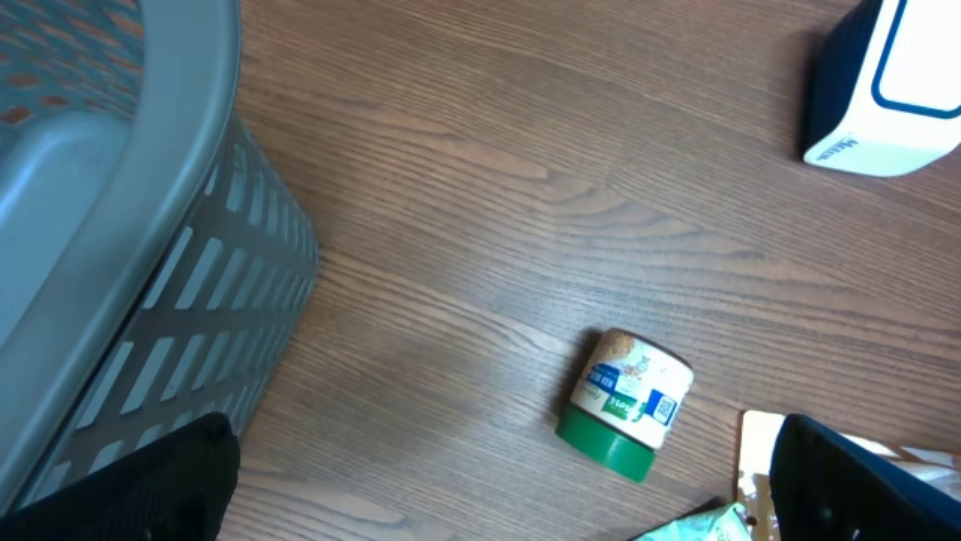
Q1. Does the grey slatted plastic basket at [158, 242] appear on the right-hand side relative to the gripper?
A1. nope

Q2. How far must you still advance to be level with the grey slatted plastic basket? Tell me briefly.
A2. Around 2 centimeters forward.

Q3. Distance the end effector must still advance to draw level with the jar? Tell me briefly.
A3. Around 16 centimeters to go.

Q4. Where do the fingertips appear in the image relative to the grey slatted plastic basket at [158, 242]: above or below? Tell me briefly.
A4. The fingertips appear below the grey slatted plastic basket at [158, 242] in the image.

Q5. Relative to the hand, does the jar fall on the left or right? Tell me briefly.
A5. Right!

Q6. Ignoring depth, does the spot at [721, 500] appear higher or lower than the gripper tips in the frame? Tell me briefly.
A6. The spot at [721, 500] is lower in the frame.

